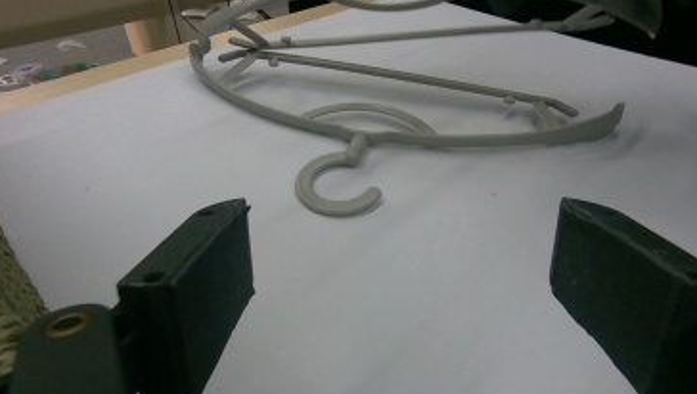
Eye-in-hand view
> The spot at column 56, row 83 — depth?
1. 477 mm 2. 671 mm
1
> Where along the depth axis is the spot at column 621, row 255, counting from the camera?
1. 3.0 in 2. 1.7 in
1
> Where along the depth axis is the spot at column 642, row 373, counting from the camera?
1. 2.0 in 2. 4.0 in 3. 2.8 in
3
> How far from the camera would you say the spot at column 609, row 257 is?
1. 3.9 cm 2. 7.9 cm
2
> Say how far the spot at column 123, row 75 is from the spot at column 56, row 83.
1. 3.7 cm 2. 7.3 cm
2
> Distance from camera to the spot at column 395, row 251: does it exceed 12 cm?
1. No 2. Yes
2
